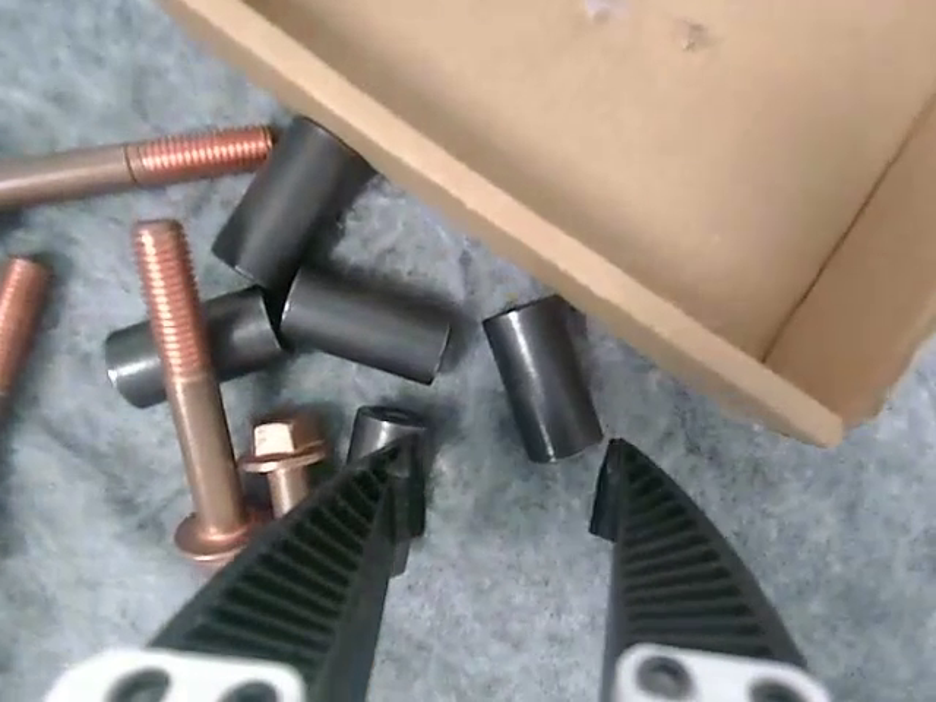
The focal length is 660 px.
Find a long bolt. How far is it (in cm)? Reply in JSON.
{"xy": [174, 366], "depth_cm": 13.2}
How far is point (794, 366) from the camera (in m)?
0.15
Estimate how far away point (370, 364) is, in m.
0.15
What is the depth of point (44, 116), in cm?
15.2
